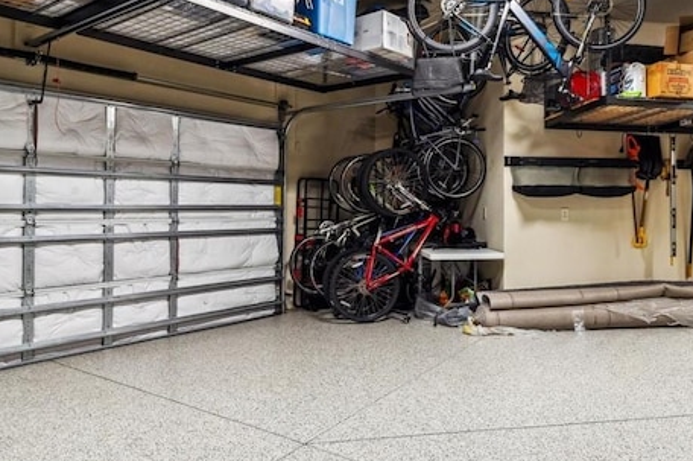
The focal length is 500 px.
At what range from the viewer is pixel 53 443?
8.40ft

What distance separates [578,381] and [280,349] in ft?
7.40

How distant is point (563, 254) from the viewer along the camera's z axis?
5.15m

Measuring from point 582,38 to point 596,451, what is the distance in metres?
3.36

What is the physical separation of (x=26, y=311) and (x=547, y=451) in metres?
3.60

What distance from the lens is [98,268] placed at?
4.25 meters

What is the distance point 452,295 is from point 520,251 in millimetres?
869

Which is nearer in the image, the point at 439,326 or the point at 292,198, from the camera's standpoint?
the point at 439,326

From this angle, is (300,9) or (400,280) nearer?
(300,9)

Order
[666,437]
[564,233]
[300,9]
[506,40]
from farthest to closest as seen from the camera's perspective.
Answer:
[564,233] > [506,40] > [300,9] > [666,437]

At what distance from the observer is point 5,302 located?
3.81 m

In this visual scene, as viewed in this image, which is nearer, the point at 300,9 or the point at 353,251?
the point at 300,9

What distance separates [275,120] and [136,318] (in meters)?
2.41

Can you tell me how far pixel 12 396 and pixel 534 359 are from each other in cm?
339

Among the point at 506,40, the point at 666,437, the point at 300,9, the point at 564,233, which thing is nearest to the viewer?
the point at 666,437

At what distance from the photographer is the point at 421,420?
2.67 metres

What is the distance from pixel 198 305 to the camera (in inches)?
192

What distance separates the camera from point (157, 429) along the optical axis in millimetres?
2675

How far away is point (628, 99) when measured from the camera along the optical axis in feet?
12.9

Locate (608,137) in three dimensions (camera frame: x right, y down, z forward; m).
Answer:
(2.84, -1.00, 5.16)

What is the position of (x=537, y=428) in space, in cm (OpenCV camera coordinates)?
(98, 101, 253)

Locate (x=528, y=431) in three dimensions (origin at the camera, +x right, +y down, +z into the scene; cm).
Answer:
(92, 101, 250)

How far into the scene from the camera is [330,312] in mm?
5567
